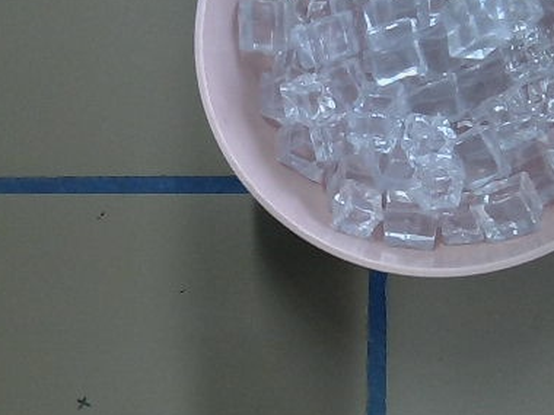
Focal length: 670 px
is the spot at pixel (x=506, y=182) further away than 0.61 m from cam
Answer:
No.
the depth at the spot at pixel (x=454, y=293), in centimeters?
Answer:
~35.5 cm.
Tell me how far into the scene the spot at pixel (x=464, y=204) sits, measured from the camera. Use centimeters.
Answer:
~30.5 cm.
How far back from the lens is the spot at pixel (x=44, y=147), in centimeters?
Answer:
~41.1 cm.
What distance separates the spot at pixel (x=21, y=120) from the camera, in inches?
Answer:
~16.4 in.
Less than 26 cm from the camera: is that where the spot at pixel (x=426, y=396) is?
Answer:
No.
